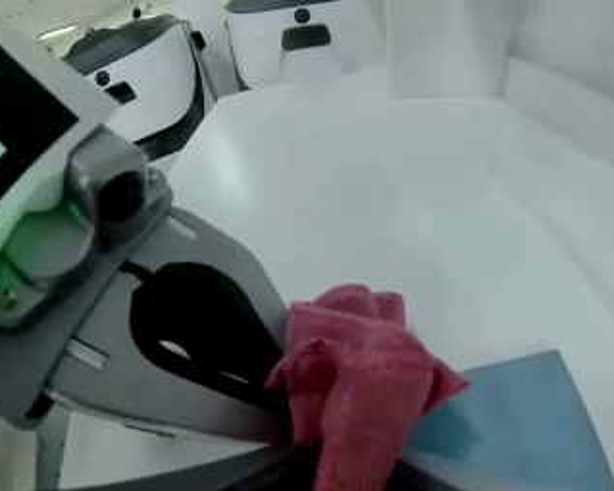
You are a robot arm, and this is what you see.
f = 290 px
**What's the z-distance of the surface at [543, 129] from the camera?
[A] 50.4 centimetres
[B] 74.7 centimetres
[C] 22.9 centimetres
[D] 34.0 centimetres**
D

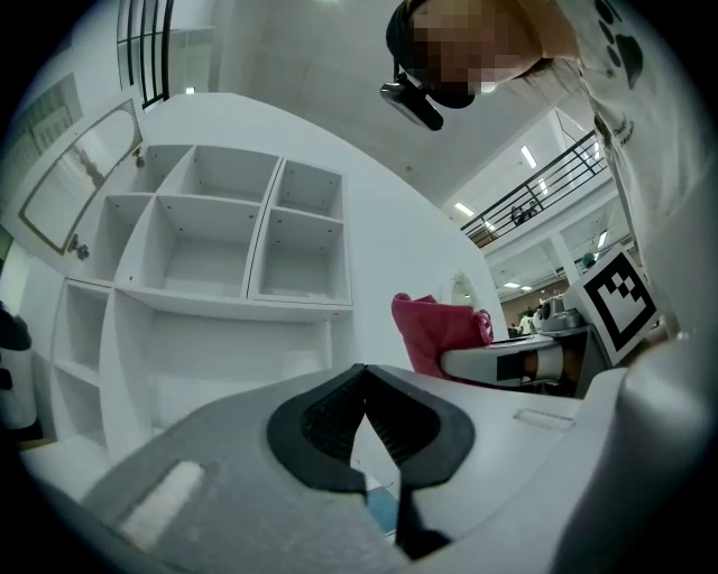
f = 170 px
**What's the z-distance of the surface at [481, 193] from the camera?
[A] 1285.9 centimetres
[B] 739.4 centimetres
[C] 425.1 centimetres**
C

